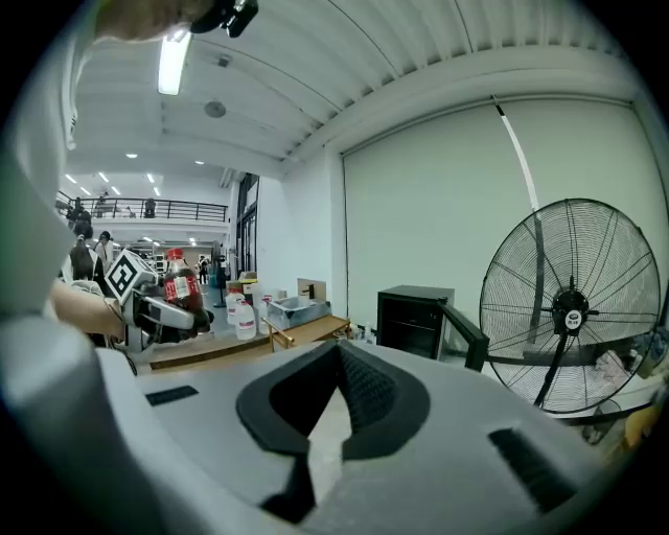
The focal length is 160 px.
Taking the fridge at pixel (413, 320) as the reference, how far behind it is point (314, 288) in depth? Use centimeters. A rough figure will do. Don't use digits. One hundred four centimetres
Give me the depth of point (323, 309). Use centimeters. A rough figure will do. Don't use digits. One hundred sixty-five centimetres
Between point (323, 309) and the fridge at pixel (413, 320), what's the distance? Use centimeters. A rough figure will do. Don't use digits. One hundred centimetres
